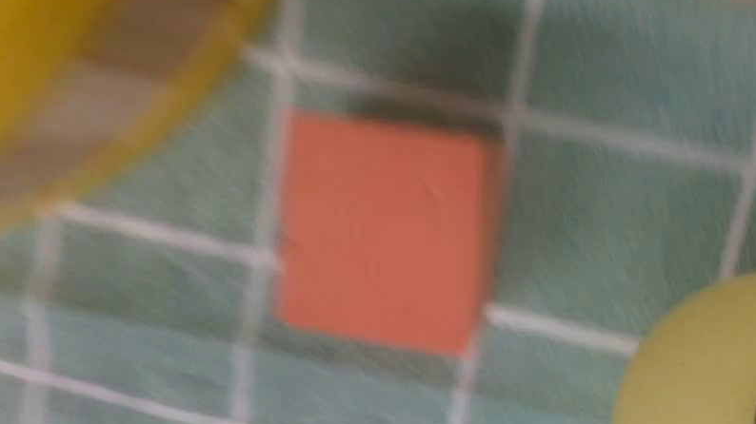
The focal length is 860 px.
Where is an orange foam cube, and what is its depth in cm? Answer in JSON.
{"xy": [390, 183], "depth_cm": 14.9}
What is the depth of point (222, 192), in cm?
19.2
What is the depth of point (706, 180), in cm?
17.5
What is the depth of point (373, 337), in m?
0.15
